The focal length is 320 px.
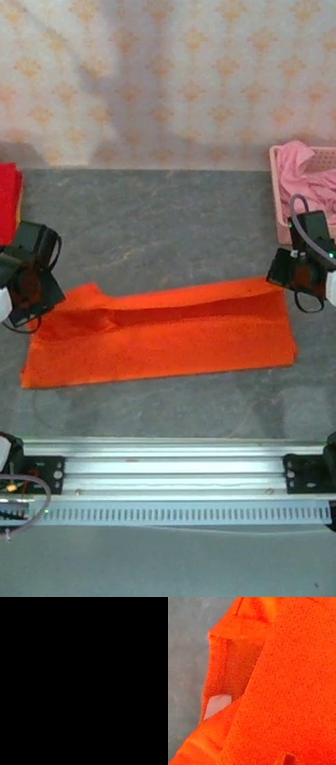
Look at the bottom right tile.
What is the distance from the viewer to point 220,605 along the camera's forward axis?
22.2 cm

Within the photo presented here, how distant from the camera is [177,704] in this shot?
0.227m

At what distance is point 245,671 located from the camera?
0.220m

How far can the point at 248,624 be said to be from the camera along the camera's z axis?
0.720 ft

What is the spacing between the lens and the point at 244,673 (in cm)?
22.0

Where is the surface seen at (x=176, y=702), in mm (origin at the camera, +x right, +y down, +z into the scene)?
(-52, 15, 227)

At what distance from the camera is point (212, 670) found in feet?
0.722

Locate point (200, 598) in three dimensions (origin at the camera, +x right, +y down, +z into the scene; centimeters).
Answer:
(-3.4, -5.6, 22.3)

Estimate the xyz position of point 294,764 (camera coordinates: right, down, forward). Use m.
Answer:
(0.013, 0.025, 0.093)

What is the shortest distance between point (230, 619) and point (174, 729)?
8.6cm

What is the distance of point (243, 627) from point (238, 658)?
2.1 cm

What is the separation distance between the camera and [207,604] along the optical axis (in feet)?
0.731

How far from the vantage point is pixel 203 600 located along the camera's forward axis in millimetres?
223

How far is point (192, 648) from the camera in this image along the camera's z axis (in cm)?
22.5
